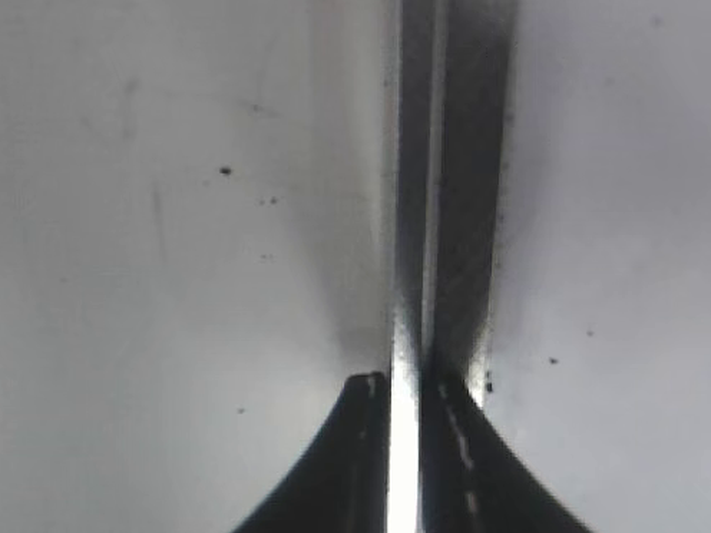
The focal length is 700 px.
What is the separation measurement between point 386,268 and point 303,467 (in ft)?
0.14

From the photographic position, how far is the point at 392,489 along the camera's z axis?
0.14 metres

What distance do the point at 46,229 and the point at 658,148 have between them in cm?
10.4

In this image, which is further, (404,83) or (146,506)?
(146,506)

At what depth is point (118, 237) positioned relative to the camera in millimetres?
124

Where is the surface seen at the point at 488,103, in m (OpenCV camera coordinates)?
(0.021, -0.026, 0.109)

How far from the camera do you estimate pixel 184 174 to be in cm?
11.8

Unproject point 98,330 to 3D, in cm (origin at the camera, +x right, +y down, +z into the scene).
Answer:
(-4.7, 1.2, 13.2)

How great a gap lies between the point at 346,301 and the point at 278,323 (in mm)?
13

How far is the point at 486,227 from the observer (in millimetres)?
117

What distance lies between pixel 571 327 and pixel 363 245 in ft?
0.13

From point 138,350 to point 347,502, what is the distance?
0.216 feet

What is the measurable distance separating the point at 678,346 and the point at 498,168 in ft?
0.15

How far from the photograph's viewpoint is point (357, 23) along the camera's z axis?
0.11 meters

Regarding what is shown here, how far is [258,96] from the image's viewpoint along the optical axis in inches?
4.43

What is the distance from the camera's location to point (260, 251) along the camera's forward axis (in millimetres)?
123

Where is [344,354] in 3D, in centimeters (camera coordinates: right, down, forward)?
(-0.2, 1.6, 13.1)

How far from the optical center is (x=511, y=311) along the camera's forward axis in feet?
0.41

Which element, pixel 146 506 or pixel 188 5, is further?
pixel 146 506

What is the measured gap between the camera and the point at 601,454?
0.14m
